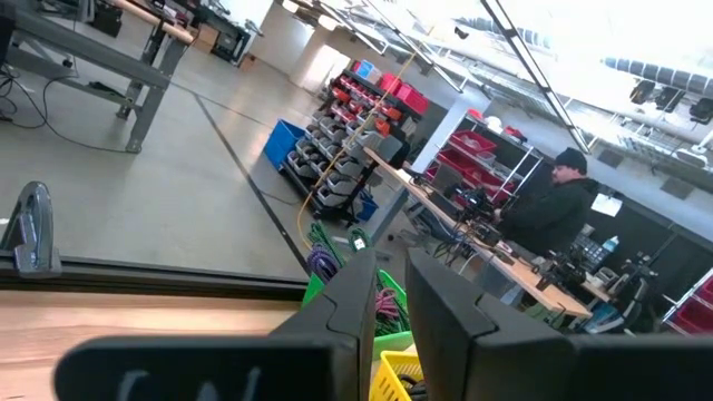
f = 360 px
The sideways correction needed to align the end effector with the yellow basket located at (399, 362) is 2.9 centimeters right.
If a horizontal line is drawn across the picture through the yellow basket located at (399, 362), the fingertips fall above it.
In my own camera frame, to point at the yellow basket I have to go down.
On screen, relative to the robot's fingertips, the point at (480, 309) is lower.
